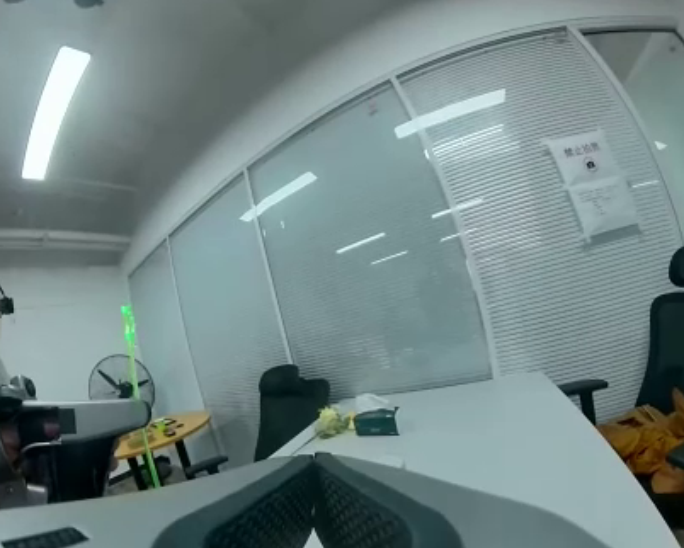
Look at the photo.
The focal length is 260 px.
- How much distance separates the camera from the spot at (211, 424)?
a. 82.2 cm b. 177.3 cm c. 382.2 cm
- b
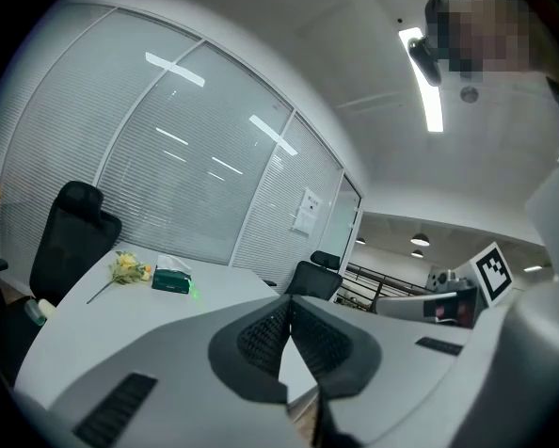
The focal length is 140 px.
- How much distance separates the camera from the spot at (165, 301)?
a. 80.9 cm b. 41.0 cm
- b
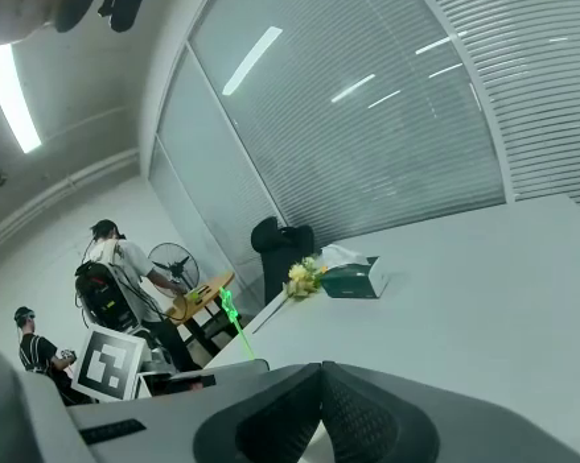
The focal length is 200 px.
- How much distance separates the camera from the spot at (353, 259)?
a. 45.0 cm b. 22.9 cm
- a
